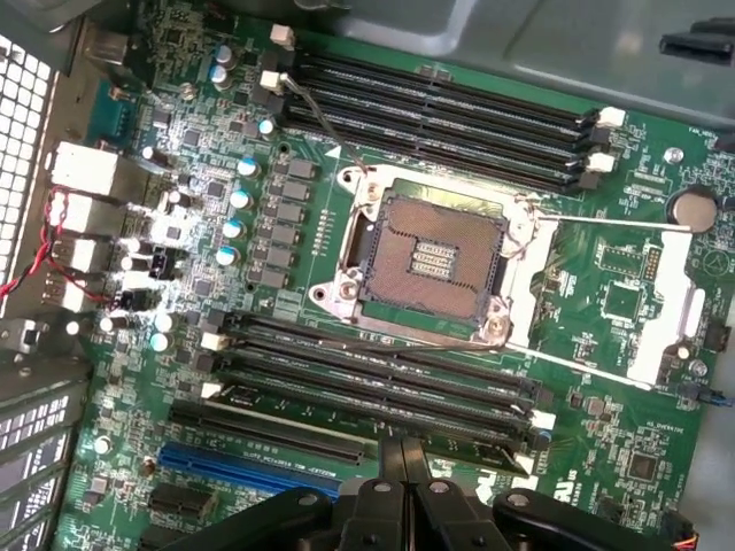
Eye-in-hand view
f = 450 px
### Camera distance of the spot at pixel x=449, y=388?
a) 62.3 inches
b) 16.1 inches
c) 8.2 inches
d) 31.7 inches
c) 8.2 inches

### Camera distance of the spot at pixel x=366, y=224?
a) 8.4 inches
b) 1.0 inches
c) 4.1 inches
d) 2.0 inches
a) 8.4 inches

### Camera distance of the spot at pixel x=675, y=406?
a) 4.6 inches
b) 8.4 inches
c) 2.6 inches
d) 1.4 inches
b) 8.4 inches

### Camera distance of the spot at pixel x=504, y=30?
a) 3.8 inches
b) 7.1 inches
b) 7.1 inches

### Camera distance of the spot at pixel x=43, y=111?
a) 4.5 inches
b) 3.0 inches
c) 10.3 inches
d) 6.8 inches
d) 6.8 inches

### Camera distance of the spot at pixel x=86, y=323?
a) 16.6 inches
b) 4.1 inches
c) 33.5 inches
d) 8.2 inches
d) 8.2 inches

